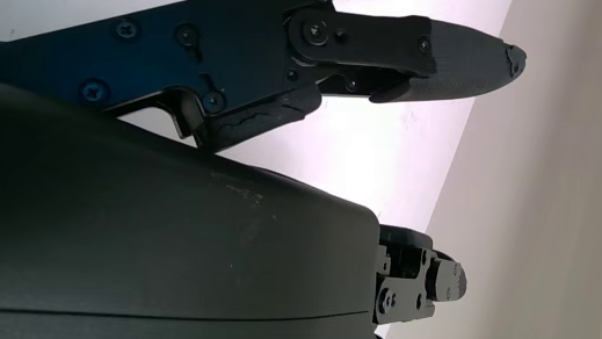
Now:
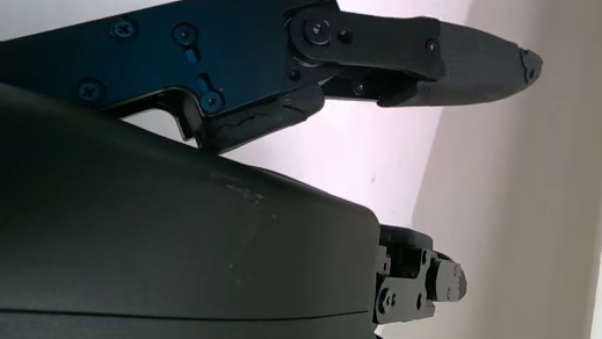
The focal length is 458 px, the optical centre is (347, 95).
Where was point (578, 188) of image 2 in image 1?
[594, 227]
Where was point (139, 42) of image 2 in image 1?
on the gripper
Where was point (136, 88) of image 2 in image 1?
on the gripper
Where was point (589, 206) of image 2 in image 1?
out of view
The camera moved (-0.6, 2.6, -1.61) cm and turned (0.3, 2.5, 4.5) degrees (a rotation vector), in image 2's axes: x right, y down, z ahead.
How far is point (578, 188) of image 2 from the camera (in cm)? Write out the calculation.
Same point in image 1: (594, 227)
Lens distortion: small
Without the rotation = (594, 227) rotated by (-0.3, -2.5, -4.5) degrees = (579, 208)
Shift in y = 208 - 188 = 20 px
Pixels from centre = 208 - 95 = 113 px
Depth = (focal length · move down - pixels from centre · move ahead) / shift = (458 · 2.6 - 113 · (-1.61)) / 20 = (1190.8 - (-181.93)) / 20 = 1372.73 / 20 = 68.6 cm
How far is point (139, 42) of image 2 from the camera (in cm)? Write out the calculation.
Same point in image 1: it moves with the camera, so can't triangulate
Depth by eye ≈ 7.4 cm
